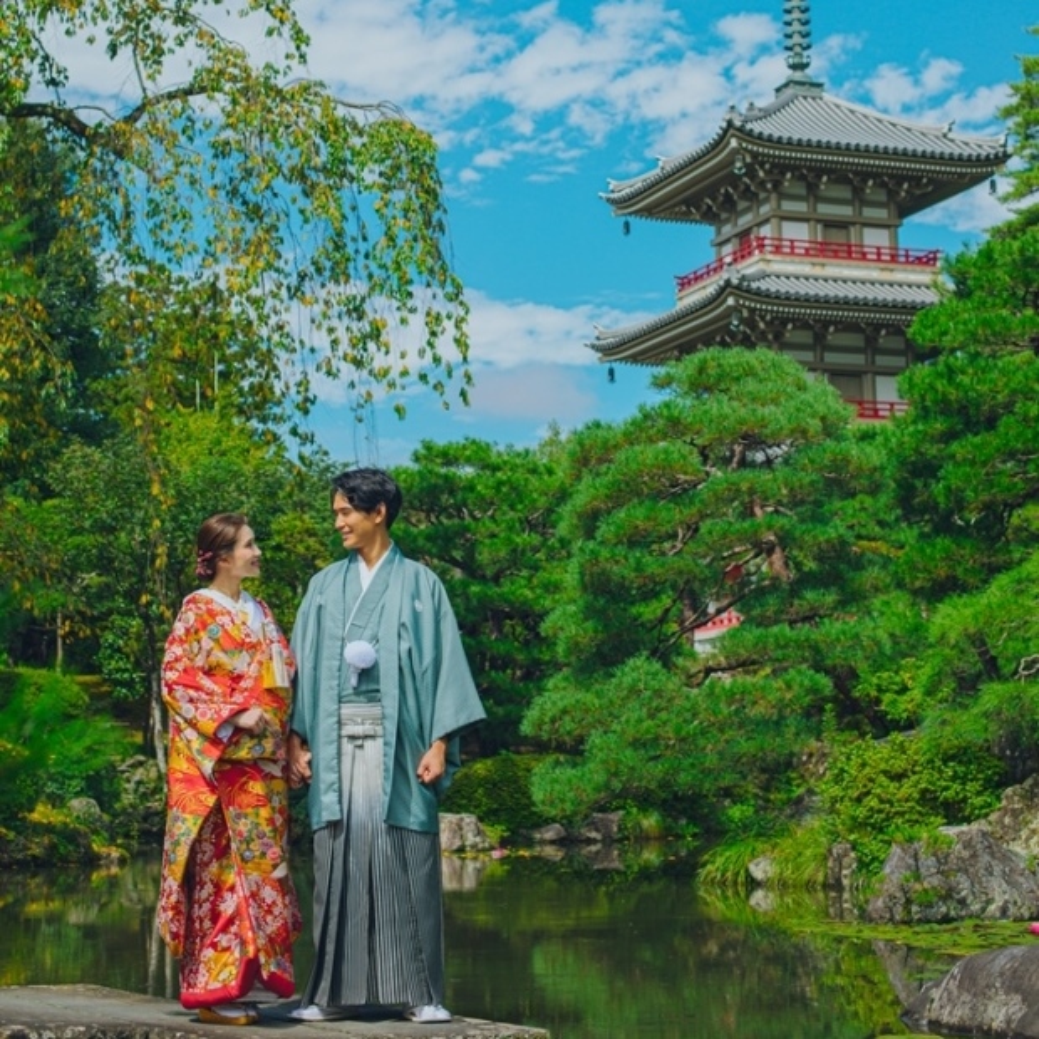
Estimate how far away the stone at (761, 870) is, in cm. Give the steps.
Opposite edges: (760, 855), (760, 887)
Physical size ≈ 24.5 cm
Apparent size = 887 − 855 = 32 px
Focal length ≈ 1660 px
Distance from the camera = focal length × physical size / apparent size = 1660 × 24.5 / 32 = 1270.9 cm
